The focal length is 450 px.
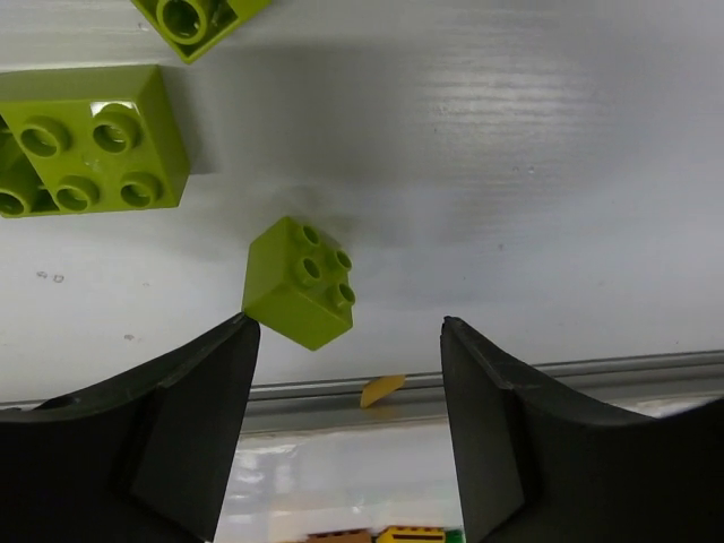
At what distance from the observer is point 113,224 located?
0.476ft

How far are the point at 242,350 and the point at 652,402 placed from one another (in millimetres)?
256

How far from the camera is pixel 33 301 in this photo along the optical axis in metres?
0.167

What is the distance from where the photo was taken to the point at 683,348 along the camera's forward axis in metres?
0.235

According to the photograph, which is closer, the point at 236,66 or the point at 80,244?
the point at 236,66

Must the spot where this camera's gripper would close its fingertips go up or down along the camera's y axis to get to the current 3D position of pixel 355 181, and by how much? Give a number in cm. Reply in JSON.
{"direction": "up", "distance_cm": 4.7}

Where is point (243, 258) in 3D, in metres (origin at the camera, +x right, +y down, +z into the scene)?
(-0.043, -0.006, 0.161)

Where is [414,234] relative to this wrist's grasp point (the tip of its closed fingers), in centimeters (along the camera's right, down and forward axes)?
(2.5, -3.1, 1.1)

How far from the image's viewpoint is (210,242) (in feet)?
0.506

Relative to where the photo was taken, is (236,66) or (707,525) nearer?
(707,525)

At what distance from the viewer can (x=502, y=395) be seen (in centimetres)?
8.1

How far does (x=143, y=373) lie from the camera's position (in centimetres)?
9.1

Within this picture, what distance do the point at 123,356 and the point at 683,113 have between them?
230mm

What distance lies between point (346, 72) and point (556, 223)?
0.309ft

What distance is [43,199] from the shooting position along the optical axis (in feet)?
0.380

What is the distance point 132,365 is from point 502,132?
7.19 inches

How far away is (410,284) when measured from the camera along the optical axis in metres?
0.179

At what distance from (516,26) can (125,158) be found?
0.104 metres

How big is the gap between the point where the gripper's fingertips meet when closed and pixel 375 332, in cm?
5.2

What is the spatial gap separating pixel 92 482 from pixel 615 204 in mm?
170

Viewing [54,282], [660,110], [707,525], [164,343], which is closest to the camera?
[707,525]

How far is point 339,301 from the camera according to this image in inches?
5.57

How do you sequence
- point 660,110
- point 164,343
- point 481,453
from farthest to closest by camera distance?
point 164,343, point 660,110, point 481,453

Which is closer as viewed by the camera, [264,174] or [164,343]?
[264,174]

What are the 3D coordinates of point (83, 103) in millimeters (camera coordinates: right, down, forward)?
(-62, -39, 98)

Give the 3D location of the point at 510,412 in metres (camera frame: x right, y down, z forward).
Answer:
(0.026, 0.024, 0.077)

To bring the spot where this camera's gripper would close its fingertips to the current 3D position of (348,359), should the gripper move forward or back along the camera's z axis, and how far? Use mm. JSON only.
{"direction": "forward", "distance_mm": 63}
